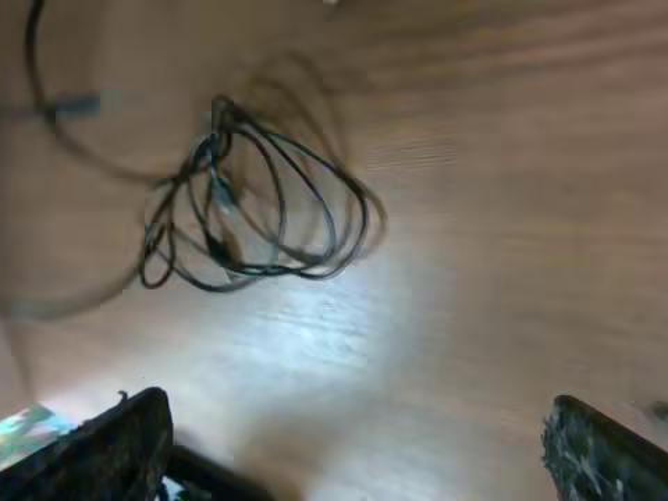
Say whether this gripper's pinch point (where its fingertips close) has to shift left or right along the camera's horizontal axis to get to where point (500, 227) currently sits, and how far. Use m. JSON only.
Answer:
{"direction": "right", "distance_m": 0.070}

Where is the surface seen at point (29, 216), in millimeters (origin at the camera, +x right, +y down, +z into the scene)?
(-376, -42, 582)

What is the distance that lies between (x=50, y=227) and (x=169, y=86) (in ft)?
1.043

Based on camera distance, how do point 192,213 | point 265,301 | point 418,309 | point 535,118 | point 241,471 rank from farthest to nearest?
point 241,471
point 192,213
point 265,301
point 418,309
point 535,118

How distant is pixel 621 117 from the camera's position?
0.530 ft

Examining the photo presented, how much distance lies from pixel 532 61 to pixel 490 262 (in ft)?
0.291

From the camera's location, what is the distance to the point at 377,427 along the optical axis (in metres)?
0.291

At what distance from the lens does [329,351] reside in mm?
300

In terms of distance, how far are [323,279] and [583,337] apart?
5.91 inches

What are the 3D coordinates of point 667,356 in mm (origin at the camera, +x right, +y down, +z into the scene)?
(135, 43, 173)

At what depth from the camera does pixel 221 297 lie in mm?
361

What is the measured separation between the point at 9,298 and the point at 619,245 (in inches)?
33.40

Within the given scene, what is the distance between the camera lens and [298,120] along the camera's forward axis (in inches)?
10.34

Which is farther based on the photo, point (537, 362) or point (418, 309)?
point (418, 309)

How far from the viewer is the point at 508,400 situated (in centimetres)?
22.4

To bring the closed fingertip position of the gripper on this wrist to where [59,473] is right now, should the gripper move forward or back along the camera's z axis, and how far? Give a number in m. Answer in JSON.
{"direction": "back", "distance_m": 0.031}

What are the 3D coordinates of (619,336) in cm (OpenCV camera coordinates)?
(12.1, 3.6, 18.2)

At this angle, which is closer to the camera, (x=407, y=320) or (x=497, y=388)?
(x=497, y=388)

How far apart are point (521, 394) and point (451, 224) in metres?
0.091

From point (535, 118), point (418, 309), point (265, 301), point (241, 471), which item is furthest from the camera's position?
point (241, 471)

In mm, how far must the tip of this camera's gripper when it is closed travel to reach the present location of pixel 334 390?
220

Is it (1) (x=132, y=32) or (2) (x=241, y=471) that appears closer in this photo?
(1) (x=132, y=32)

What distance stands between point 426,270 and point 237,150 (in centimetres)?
15.3

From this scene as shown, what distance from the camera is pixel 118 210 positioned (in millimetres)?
429

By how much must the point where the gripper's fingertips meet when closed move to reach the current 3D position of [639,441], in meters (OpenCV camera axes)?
(0.042, -0.004, -0.027)

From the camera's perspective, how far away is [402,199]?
23.2cm

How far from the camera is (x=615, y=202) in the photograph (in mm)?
170
